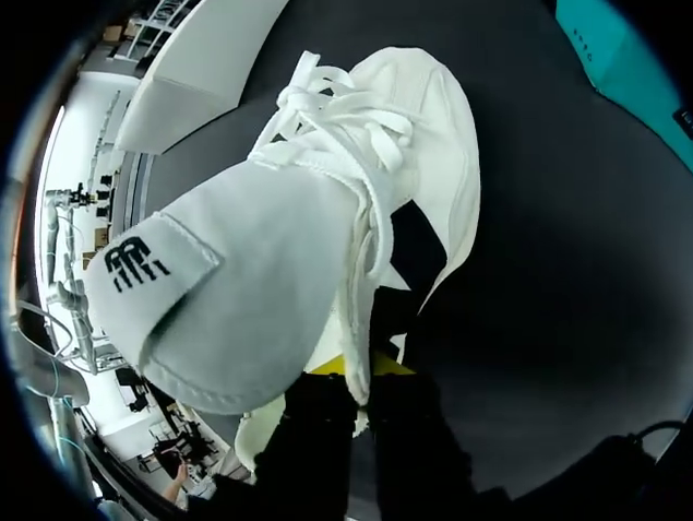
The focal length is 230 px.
Measured from the camera, the farther of pixel x=282, y=83 and pixel x=522, y=129 is pixel x=282, y=83.
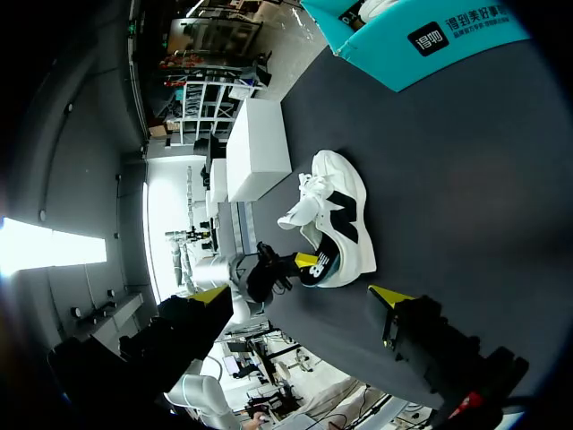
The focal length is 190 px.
Measured from the camera, the farther of pixel x=440, y=186 and pixel x=216, y=104 is pixel x=216, y=104.
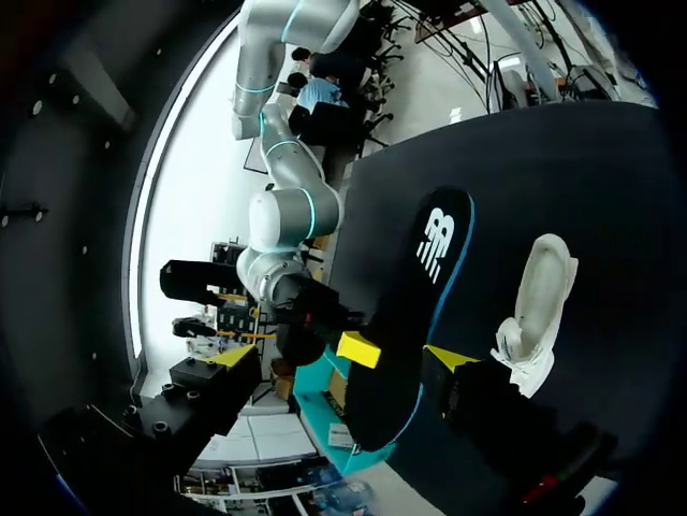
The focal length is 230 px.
Measured from the camera, the farther of pixel x=333, y=272 and pixel x=269, y=229 is pixel x=333, y=272.
